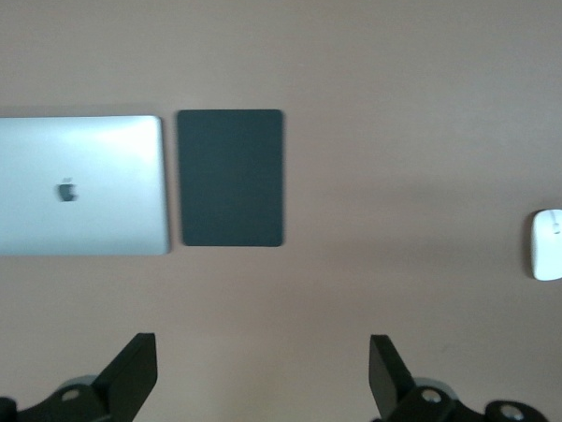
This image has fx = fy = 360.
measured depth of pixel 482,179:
54.7 cm
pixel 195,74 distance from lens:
53.0 cm
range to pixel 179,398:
61.8 cm
